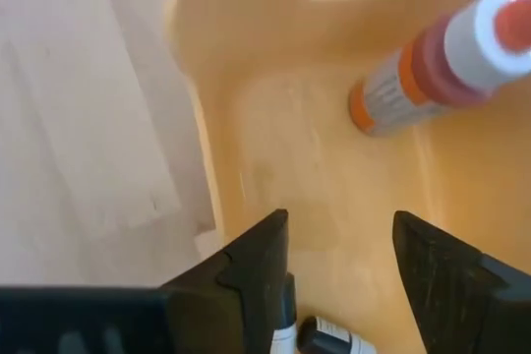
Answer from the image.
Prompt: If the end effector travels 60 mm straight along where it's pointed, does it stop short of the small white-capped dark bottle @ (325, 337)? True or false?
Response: False.

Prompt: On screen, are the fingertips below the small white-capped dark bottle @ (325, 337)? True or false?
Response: False.

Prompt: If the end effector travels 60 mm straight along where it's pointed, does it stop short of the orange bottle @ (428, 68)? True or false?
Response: False.

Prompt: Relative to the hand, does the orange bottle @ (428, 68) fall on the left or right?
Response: Right.

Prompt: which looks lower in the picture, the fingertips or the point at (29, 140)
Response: The fingertips.

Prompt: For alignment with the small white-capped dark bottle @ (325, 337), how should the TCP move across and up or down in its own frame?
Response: 3 mm left and 80 mm down.

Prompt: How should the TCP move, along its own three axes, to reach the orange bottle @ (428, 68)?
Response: 32 mm right, 52 mm up and 26 mm forward.

